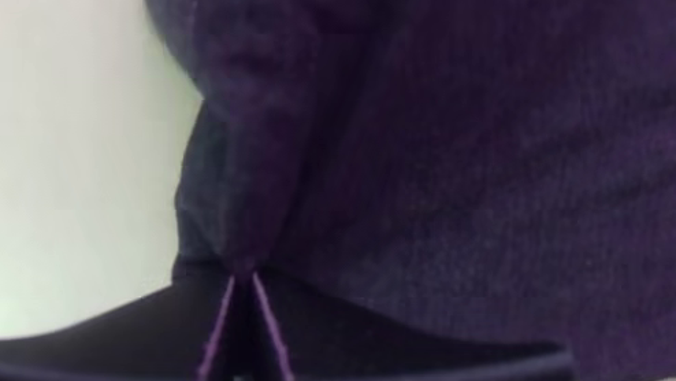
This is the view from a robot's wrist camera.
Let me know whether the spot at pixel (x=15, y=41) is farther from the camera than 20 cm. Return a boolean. false
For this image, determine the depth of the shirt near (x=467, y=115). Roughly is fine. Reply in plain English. 13 cm, roughly.
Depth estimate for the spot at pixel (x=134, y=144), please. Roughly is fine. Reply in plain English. 11 cm or so.
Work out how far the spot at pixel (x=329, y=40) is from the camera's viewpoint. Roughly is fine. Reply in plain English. It's about 11 cm away.
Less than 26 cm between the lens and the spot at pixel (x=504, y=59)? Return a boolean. true
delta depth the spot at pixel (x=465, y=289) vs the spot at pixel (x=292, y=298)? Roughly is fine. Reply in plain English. Around 5 cm, I think.
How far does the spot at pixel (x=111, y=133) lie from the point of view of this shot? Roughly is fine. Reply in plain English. About 11 cm.
